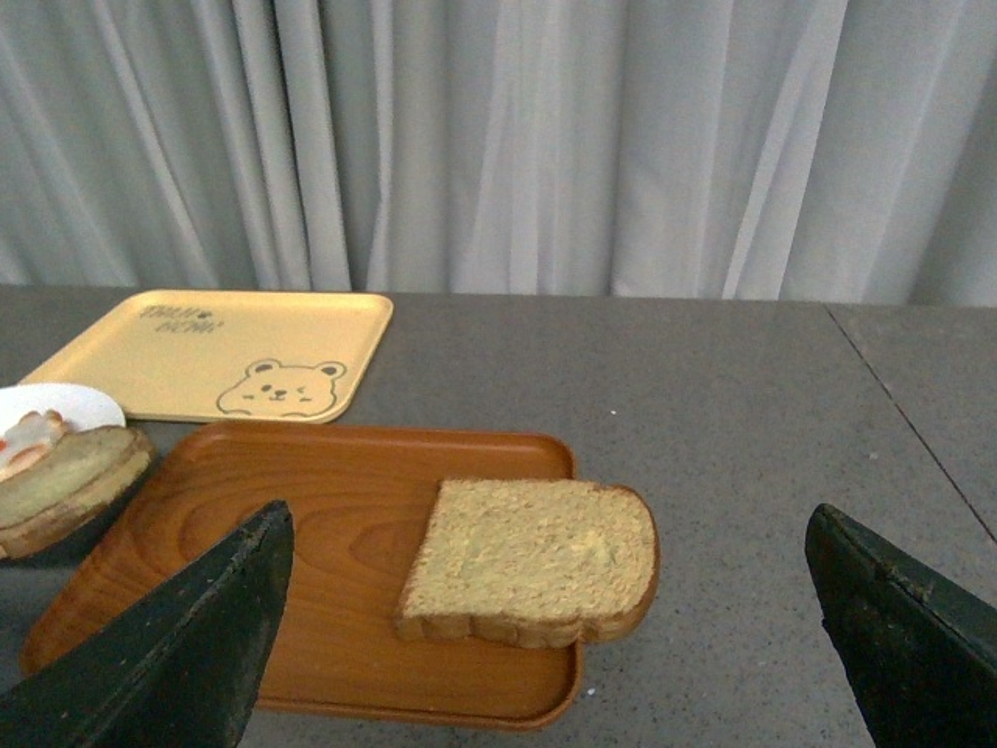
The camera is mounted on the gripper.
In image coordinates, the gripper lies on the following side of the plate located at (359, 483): right.
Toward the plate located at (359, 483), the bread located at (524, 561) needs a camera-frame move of 12 cm left, 3 cm up and 9 cm forward.
